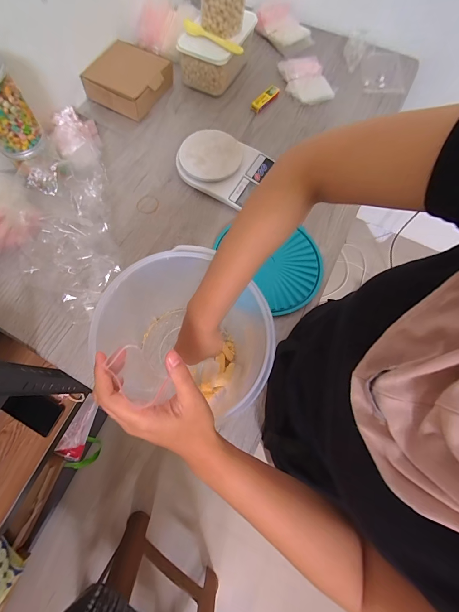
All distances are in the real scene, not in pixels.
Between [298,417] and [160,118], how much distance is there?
27.74 inches

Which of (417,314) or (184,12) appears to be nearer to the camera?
(417,314)

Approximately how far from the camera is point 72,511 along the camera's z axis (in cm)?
106.7

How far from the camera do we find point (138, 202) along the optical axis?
588mm

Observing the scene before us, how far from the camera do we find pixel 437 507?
192 millimetres

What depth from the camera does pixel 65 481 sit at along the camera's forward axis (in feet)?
3.565

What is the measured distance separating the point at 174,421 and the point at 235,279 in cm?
14.9

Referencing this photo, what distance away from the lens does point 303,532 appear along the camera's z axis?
276mm

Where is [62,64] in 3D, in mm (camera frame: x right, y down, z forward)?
(-494, -714, 739)

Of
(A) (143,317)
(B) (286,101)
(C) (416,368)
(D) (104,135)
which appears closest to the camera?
(C) (416,368)

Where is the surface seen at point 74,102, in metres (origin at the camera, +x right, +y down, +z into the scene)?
(-0.464, -0.604, 0.756)

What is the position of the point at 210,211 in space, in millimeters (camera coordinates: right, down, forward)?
(-47, -202, 596)

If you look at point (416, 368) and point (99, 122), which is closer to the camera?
point (416, 368)

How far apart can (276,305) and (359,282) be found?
3.748 ft

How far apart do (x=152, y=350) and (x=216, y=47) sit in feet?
2.218

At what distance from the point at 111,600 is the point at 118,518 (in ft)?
2.086

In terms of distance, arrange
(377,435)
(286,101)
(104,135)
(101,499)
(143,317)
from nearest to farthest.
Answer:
(377,435) → (143,317) → (104,135) → (286,101) → (101,499)

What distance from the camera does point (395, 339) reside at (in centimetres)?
22.0

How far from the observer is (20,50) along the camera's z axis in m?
0.665

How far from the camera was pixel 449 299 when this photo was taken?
19.8 cm

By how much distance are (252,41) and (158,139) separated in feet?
1.388

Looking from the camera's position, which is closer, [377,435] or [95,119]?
[377,435]

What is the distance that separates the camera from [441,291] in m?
0.201
